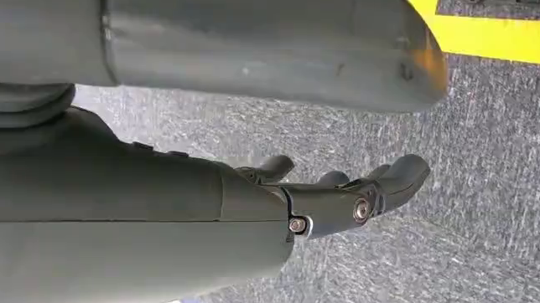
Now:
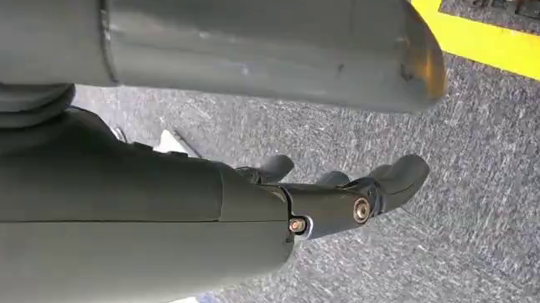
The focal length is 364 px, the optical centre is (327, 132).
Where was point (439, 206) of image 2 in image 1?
[468, 213]
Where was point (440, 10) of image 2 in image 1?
[437, 12]
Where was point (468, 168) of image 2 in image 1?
[493, 168]
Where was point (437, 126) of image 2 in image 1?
[452, 130]
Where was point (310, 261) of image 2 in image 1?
[337, 293]
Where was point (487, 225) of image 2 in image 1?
[524, 226]
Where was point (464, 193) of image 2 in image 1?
[492, 195]
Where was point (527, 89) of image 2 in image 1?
out of view
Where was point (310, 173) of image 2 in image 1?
hidden
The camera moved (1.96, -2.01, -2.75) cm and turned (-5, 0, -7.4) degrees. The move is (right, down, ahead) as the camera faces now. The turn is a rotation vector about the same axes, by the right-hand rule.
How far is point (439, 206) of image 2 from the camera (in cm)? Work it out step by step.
Match in image 1: (468, 213)
Lens distortion: small
Corrected for the turn = (468, 213) rotated by (5, 0, 7.4) degrees = (456, 197)
Disparity in x = 456 - 439 = 17 px
Pixels from centre = 456 - 327 = 129 px
Depth = (focal length * move right - pixels from centre * move ahead) / disparity = (364 * 1.96 - 129 * (-2.75)) / 17 = (713.44 - (-354.75)) / 17 = 1068.19 / 17 = 62.8 cm
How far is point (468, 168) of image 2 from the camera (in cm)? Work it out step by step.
Match in image 1: (493, 168)
Lens distortion: small
Corrected for the turn = (493, 168) rotated by (5, 0, 7.4) degrees = (488, 157)
Disparity in x = 488 - 468 = 20 px
Pixels from centre = 488 - 327 = 161 px
Depth = (focal length * move right - pixels from centre * move ahead) / disparity = (364 * 1.96 - 161 * (-2.75)) / 20 = (713.44 - (-442.75)) / 20 = 1156.19 / 20 = 57.8 cm
